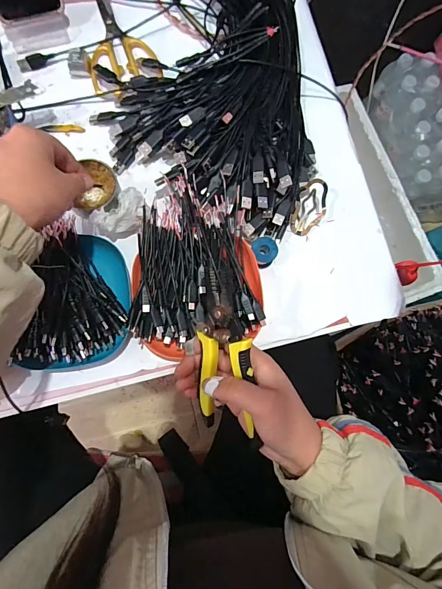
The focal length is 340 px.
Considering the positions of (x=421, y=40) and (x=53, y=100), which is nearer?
(x=53, y=100)

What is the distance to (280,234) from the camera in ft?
1.348

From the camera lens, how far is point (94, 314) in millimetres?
345

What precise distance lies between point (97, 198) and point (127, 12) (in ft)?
0.861

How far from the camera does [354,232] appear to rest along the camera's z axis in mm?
423

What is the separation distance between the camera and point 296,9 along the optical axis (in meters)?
0.471

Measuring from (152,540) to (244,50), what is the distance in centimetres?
49.8

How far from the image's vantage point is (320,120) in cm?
44.6

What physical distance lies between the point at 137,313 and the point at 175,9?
16.07 inches

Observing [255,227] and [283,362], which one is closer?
[255,227]

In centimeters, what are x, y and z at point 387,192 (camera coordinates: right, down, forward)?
(36.9, -22.5, 76.6)

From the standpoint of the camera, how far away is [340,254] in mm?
420

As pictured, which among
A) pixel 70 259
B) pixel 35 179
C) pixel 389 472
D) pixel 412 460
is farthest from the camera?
pixel 412 460

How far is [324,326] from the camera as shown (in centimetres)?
40.5

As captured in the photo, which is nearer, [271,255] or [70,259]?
[70,259]

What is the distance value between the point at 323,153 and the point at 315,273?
15.7 cm

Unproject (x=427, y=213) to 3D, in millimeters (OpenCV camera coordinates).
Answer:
(560, -221, 937)

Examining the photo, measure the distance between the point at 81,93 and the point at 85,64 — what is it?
0.033 m

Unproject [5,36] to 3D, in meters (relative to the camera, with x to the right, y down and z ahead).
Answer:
(-0.276, -0.331, 0.437)

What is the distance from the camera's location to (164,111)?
0.410m

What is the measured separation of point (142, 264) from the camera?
0.365m

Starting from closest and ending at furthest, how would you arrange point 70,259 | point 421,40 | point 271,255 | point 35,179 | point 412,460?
point 35,179 < point 70,259 < point 271,255 < point 412,460 < point 421,40

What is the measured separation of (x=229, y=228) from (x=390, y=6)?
0.626 metres
